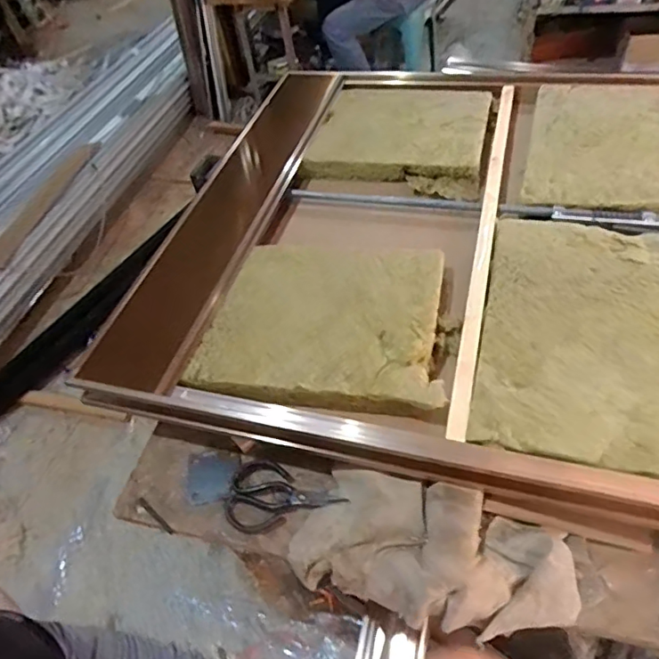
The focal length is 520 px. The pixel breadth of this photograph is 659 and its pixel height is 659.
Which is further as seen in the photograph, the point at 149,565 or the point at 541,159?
the point at 149,565

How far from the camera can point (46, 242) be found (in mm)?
2503

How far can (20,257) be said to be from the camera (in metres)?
2.350

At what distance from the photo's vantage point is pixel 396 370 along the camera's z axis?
733 millimetres

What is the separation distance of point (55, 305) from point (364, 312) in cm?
217.8

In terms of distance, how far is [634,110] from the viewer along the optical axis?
1068 mm

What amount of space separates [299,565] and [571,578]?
34.2 centimetres

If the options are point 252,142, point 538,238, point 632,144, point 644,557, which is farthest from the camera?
point 252,142

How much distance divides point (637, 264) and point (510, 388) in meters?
0.326

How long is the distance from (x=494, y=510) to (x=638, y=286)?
407 mm

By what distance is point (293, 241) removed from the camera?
981mm

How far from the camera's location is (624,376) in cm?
68.0

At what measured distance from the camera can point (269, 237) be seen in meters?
1.069

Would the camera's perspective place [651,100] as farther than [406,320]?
Yes

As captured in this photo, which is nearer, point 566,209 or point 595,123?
point 566,209

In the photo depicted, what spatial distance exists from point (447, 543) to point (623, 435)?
250 millimetres

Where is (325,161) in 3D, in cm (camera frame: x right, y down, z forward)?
(-0.9, -37.9, 117.0)

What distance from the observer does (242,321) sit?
0.833 meters

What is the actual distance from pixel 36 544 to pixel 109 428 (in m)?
0.457

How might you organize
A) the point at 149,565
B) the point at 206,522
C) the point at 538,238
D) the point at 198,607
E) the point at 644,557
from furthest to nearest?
the point at 149,565
the point at 198,607
the point at 538,238
the point at 206,522
the point at 644,557

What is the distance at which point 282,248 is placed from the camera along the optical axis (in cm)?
95.9

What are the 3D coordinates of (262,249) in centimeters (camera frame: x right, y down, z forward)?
(-12.2, -14.5, 94.2)

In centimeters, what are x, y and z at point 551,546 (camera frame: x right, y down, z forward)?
(26.7, 26.1, 62.4)
